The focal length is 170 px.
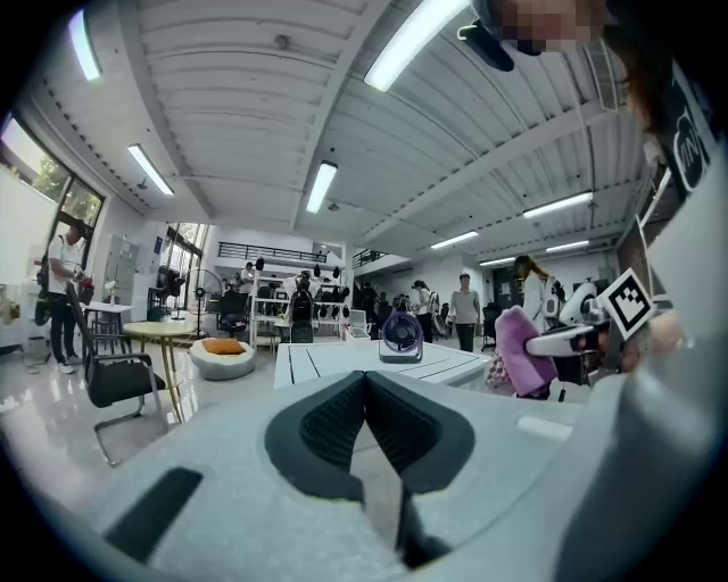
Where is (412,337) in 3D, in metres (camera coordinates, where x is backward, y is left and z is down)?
(-0.637, -0.186, 0.198)

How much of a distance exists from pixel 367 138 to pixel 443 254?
4.30 meters

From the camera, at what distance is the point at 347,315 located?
3.70 metres

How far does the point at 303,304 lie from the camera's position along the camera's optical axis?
2188 mm

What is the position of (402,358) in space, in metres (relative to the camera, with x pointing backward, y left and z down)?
(-0.638, -0.148, 0.286)

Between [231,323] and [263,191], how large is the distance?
259.2 centimetres

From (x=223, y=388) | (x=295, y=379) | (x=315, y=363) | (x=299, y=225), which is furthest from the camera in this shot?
(x=299, y=225)

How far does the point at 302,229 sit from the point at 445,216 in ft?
10.90

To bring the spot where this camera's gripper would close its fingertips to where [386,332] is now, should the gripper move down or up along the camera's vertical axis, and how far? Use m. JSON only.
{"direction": "down", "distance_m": 0.122}

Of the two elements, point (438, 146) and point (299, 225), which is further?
point (299, 225)

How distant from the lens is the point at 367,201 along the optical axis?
9.964 feet

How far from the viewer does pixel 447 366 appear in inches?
22.05

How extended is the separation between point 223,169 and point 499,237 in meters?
6.13

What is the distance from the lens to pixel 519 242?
3.92 metres

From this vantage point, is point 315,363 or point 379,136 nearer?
point 315,363

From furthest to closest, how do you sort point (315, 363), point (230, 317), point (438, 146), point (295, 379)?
point (230, 317) → point (438, 146) → point (315, 363) → point (295, 379)

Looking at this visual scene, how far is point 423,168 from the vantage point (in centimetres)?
210.9

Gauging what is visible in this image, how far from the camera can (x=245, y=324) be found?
9.928ft

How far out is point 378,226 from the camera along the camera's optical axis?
3.96 meters

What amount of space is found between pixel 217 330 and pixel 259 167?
305.3cm

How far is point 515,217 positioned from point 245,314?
6050mm

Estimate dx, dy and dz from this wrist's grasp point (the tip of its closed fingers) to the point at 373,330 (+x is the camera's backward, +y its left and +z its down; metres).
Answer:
(-4.217, -0.229, 1.083)

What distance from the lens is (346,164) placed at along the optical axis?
211.5cm

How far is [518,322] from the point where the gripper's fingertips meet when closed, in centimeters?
24.8

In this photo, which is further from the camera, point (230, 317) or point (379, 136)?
point (230, 317)

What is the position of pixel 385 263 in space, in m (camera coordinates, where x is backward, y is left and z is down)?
(-5.195, -0.631, -0.711)

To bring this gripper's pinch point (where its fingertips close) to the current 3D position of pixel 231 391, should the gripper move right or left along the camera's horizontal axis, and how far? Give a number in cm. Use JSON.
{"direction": "left", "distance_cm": 148.6}
